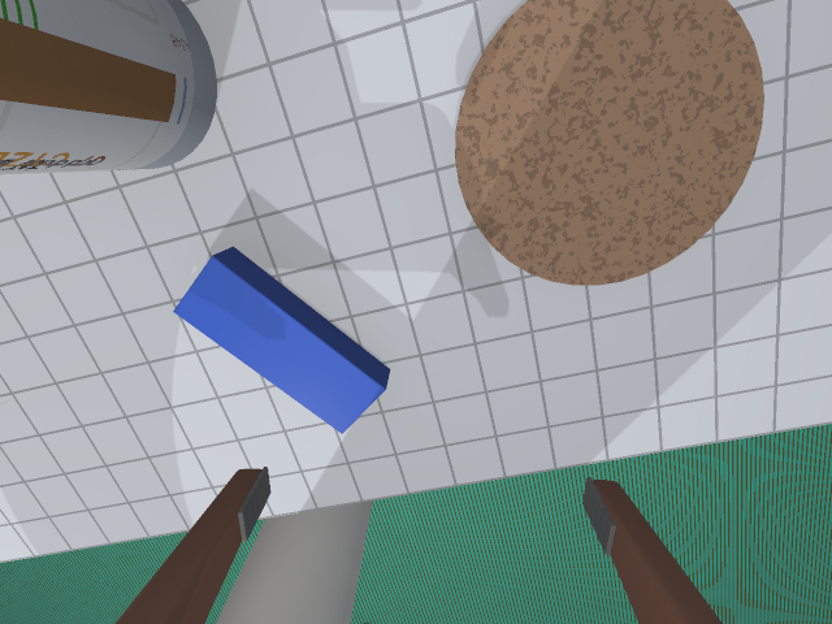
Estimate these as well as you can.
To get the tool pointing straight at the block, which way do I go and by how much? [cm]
5.5 to the left; 1.5 up
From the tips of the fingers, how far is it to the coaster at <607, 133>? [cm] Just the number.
12.7
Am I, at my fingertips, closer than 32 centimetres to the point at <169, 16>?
Yes.
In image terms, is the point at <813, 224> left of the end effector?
No.
